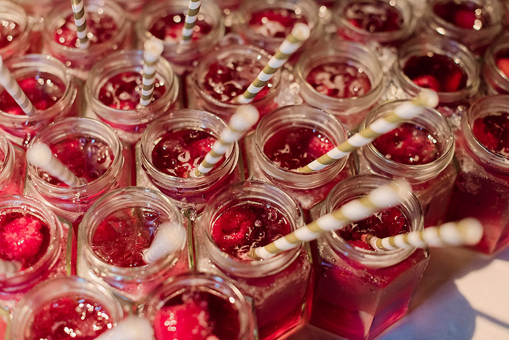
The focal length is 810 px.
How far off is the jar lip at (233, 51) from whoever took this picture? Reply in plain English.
Approximately 59.0cm.
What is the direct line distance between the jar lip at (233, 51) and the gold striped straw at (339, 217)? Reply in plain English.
Around 20.9cm.
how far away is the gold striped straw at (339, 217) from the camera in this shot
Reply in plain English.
Close to 42.5cm.
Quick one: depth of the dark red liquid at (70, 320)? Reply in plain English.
It's 47.2cm away.
